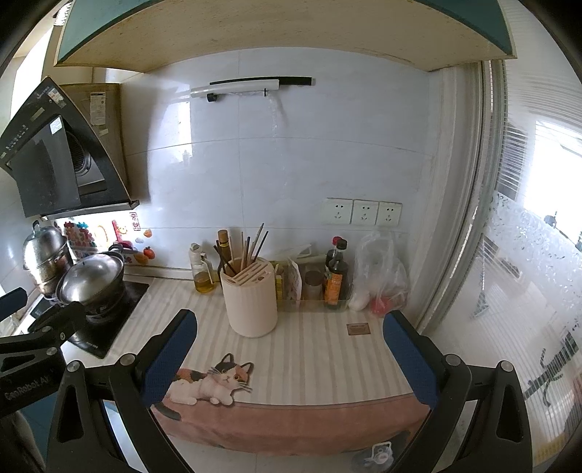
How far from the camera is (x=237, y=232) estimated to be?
0.74 meters

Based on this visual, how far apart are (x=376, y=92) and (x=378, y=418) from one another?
874 millimetres

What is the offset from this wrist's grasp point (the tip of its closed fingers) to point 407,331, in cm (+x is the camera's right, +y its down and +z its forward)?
(5.3, 0.2, -4.2)

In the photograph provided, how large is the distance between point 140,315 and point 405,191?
3.314 feet

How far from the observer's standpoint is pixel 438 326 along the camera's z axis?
0.62 metres

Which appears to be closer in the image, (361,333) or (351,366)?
(351,366)

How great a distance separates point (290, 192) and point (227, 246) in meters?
0.27

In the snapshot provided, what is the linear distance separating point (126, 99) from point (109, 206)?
385 mm

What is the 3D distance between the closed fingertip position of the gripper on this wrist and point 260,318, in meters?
0.49

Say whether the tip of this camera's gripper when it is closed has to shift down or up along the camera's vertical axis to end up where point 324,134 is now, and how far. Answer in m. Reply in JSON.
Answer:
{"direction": "up", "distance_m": 0.360}

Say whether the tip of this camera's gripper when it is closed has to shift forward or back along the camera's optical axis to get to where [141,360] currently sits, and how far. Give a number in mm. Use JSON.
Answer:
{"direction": "back", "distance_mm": 64}

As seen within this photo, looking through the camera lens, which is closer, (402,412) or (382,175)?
(402,412)

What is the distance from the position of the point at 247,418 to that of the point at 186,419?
5.96 inches

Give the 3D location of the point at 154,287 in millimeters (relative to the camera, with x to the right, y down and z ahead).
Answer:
(-547, 161, 777)

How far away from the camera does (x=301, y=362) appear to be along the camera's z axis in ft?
1.81

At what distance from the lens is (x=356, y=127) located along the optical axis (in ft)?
1.84

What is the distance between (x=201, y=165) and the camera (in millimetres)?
625

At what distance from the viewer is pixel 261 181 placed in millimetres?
654

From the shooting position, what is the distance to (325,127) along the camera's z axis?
0.57 meters

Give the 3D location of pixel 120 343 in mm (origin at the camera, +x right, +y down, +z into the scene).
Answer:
(-547, 310, 522)

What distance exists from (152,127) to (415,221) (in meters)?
0.94

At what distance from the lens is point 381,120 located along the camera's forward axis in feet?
1.79

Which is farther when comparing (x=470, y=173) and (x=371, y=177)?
(x=371, y=177)

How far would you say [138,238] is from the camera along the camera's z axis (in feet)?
2.50

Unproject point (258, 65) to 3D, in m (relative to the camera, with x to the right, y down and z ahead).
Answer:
(-0.085, -0.507, 0.466)
